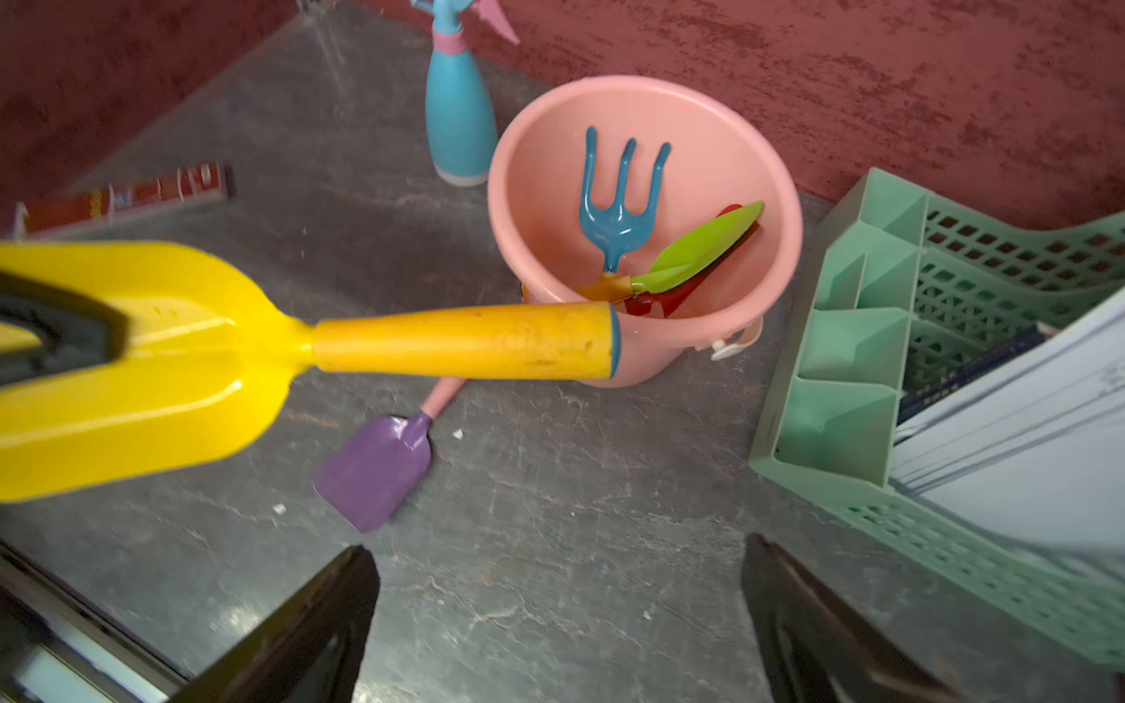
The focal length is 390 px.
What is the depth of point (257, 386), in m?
0.140
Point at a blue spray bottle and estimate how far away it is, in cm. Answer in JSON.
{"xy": [463, 135], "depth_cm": 43.7}
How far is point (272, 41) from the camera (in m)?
0.589
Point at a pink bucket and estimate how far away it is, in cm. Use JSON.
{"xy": [724, 167], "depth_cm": 31.9}
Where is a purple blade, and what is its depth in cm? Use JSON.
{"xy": [369, 477], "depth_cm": 34.6}
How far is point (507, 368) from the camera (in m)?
0.128
